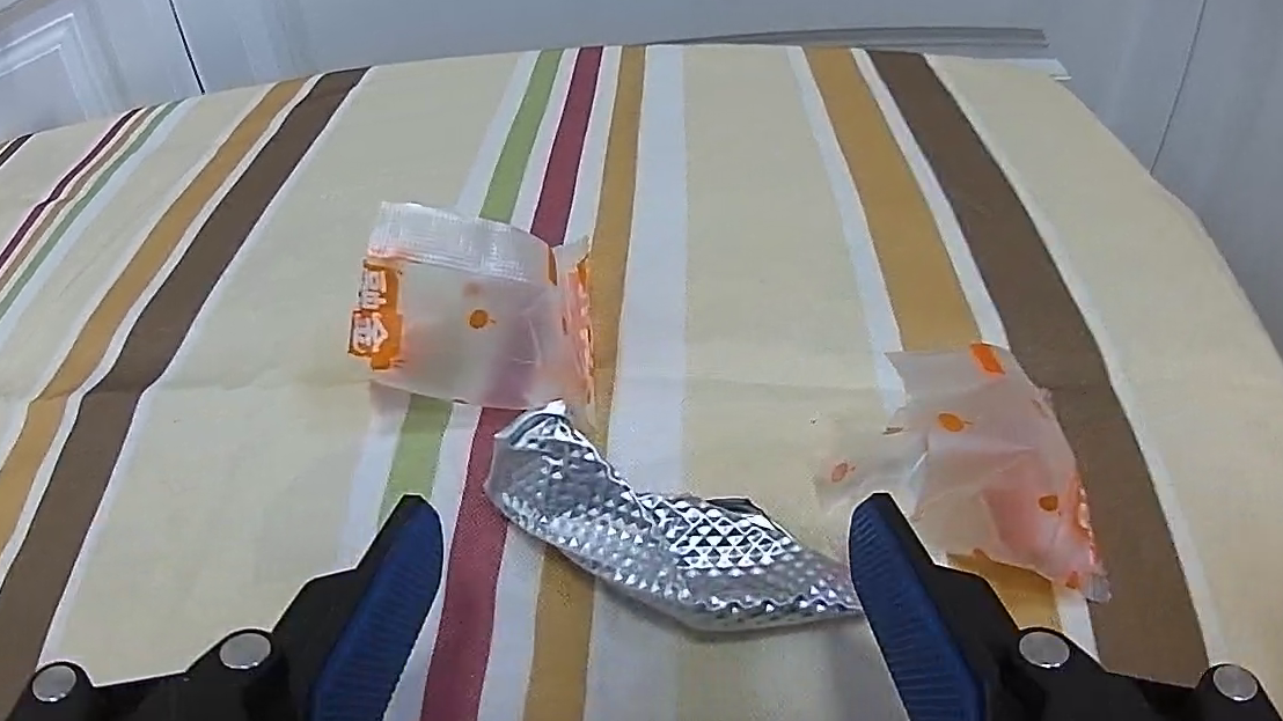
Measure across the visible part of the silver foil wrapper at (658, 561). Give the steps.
Real span ≈ 2.4 cm
Opposite edges: (638, 600), (693, 496)
Apparent span = √((693 − 638)² + (600 − 496)²) = 118 px
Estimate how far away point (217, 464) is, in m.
0.167
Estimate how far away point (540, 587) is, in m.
0.143
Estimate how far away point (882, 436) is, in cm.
16.3
